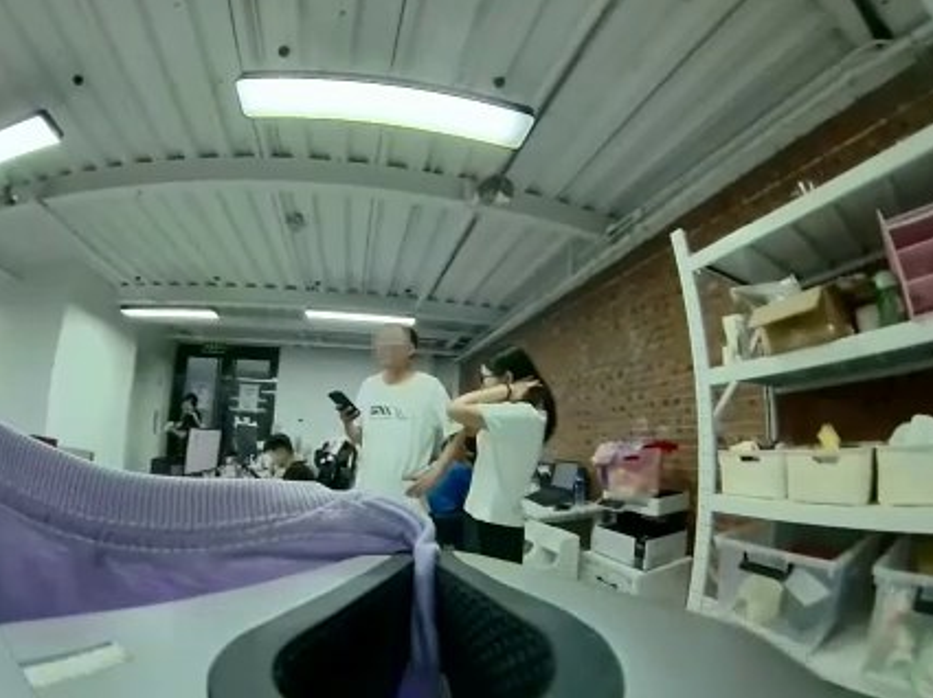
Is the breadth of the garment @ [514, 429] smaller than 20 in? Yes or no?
Yes
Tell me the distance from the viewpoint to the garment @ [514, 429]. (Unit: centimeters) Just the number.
112.1
